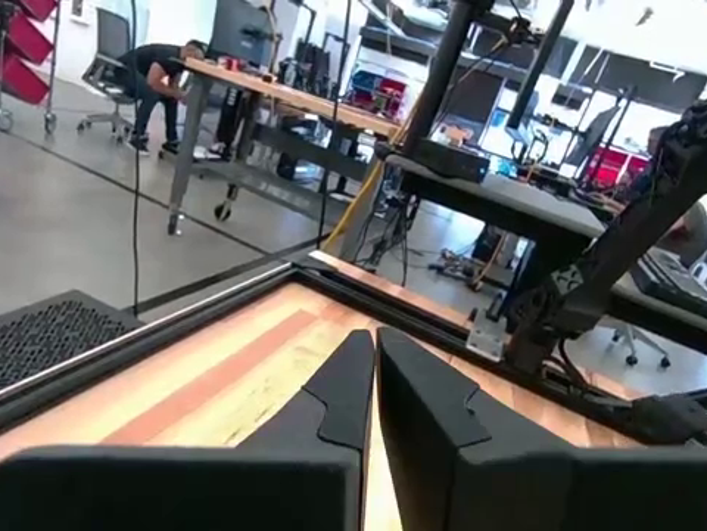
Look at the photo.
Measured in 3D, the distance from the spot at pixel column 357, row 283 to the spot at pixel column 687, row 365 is 3.7 m.
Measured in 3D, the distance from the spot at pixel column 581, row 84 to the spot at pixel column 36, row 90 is 4.7 m.
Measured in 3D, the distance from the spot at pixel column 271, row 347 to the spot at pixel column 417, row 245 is 3.7 m.
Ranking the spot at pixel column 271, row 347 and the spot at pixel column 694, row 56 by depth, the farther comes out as the spot at pixel column 694, row 56.
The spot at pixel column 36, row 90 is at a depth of 3.7 m.
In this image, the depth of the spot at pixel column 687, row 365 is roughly 3.5 m.
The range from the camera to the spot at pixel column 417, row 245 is 4.2 m.
